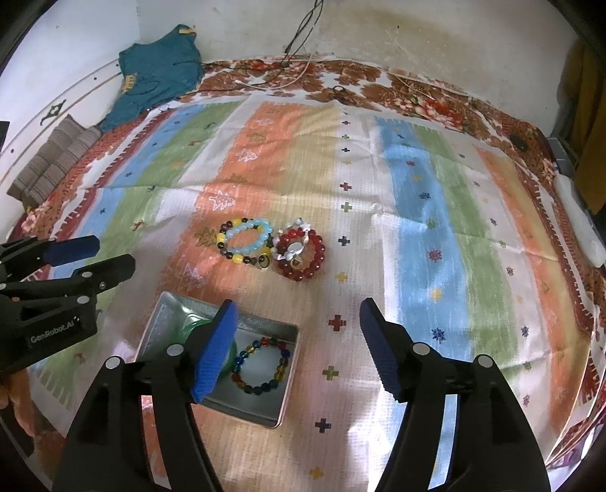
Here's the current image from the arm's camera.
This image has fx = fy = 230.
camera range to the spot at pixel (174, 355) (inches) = 2.8
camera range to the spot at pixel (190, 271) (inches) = 11.1
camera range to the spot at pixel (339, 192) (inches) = 14.5
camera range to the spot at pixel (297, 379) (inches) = 8.4
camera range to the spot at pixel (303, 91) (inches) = 24.5
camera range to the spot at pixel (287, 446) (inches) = 6.6
